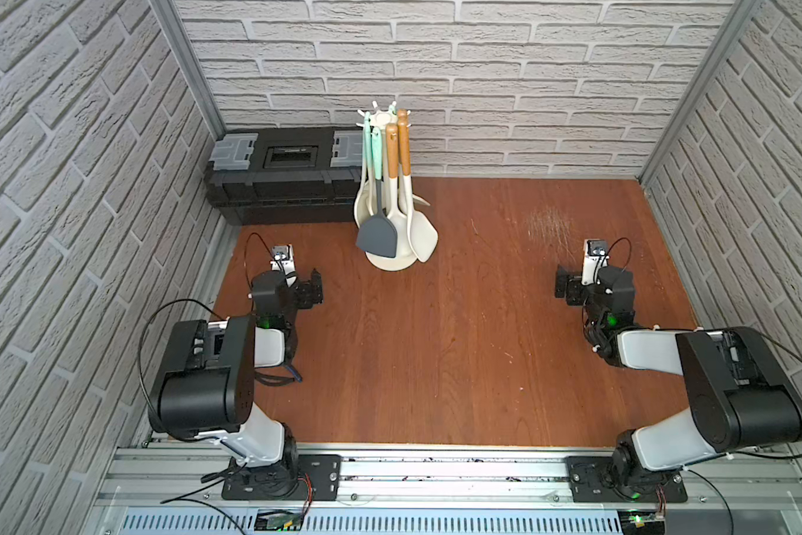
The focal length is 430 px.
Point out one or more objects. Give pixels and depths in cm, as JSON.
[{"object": "black plastic toolbox", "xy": [253, 176], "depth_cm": 98.5}]
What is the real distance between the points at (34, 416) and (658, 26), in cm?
132.4
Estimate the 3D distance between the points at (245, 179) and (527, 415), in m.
0.79
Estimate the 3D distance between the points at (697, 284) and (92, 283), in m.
1.27
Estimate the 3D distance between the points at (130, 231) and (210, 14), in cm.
48.3
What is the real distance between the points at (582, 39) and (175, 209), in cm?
98.5
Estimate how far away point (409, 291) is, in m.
0.99
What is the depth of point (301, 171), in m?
1.00
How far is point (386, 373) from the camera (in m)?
0.88
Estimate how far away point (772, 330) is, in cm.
81.4
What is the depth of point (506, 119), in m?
1.13
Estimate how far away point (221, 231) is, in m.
1.16
